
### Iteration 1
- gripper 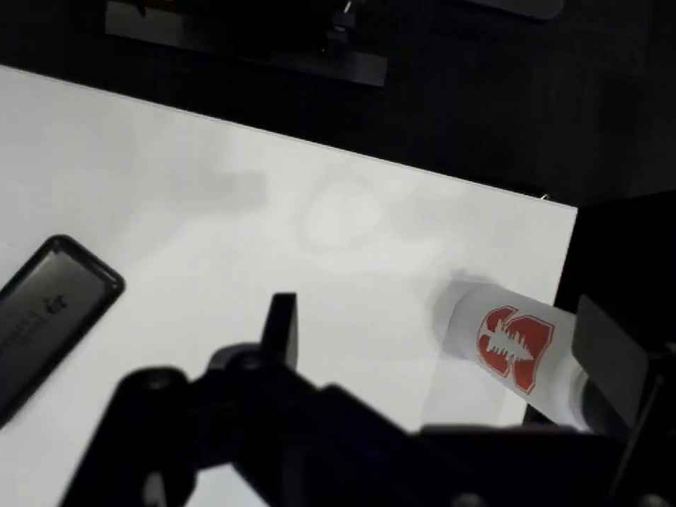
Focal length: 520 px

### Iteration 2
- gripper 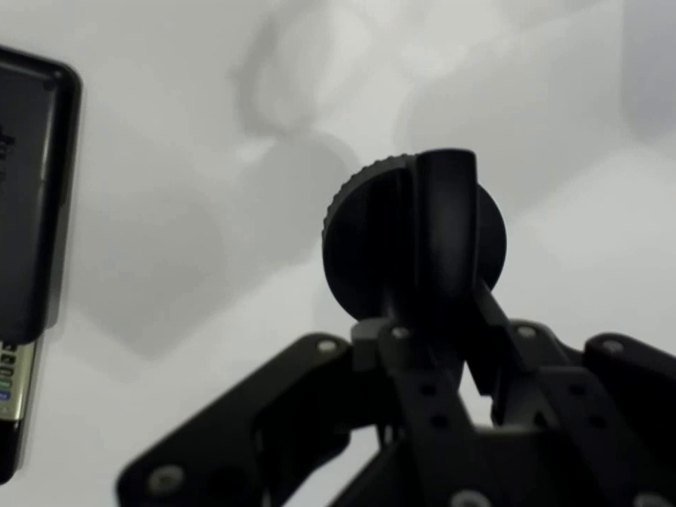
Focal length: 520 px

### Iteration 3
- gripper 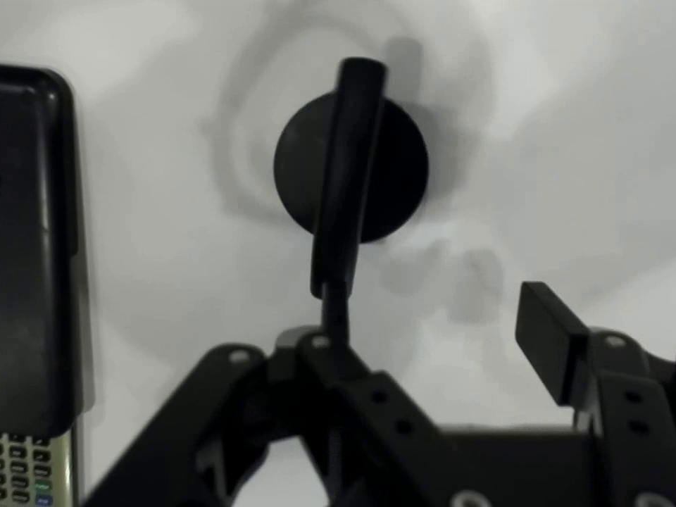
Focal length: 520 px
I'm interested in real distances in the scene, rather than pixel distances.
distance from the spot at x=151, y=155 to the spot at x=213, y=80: 0.048 metres
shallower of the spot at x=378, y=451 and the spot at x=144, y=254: The spot at x=378, y=451
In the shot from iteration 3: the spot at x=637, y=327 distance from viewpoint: 0.265 metres
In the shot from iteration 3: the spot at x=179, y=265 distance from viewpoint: 0.268 metres
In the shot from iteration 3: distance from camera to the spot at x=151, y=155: 0.251 metres
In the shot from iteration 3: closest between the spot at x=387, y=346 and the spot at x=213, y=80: The spot at x=213, y=80
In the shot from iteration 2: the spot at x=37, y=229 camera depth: 0.339 metres
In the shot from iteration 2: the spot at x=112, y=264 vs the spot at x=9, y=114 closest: The spot at x=9, y=114
